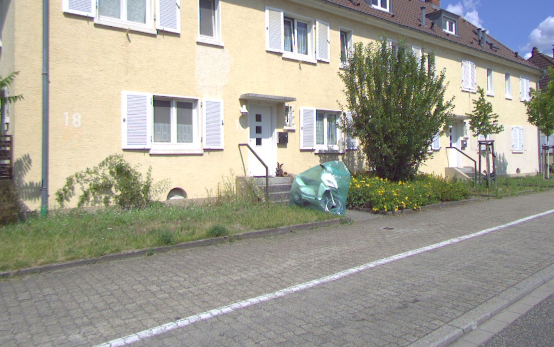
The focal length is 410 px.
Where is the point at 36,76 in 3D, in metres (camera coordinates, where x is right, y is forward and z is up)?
(-5.12, 8.49, 1.97)

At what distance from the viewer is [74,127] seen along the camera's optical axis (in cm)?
895

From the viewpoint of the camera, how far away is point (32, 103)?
27.8ft

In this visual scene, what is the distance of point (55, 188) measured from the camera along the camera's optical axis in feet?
28.8

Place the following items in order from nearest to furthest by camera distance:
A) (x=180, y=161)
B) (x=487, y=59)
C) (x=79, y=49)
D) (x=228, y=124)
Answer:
(x=79, y=49), (x=180, y=161), (x=228, y=124), (x=487, y=59)

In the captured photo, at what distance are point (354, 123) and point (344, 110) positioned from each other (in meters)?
0.52

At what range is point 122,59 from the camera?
31.3 ft

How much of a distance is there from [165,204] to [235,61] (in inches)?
175

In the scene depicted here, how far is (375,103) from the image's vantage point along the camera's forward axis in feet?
37.0

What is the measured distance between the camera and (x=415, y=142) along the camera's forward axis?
10855mm

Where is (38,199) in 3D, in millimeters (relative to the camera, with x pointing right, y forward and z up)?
(-5025, 8616, -526)

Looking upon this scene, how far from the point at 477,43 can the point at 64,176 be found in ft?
67.8

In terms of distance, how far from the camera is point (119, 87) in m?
9.56

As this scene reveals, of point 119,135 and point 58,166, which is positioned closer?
point 58,166

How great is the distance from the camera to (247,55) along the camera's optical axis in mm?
11746

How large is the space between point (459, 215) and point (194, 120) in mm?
6930

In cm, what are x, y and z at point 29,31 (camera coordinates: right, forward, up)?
(-524, 838, 289)

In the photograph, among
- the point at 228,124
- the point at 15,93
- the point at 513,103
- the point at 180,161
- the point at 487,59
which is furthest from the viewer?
the point at 513,103

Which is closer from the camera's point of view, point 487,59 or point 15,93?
point 15,93

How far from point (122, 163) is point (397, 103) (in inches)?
290

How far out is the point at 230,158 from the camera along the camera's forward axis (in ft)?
37.7

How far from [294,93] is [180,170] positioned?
4524mm

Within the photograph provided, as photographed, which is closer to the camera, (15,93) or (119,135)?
(15,93)
